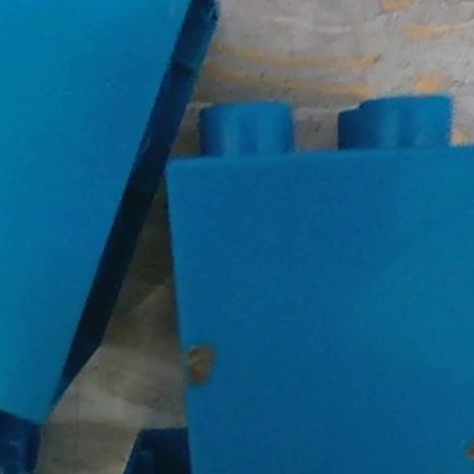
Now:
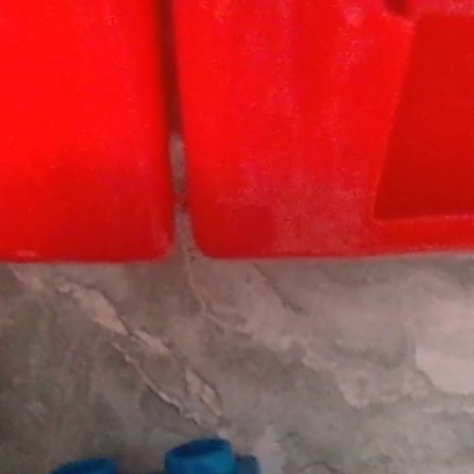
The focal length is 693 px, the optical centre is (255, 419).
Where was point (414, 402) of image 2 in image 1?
out of view
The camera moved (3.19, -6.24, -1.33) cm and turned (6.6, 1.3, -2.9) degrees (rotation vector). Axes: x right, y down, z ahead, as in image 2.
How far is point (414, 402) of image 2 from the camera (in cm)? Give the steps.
Same point in image 1: out of view, so can't triangulate
Estimated depth ≈ 10.1 cm
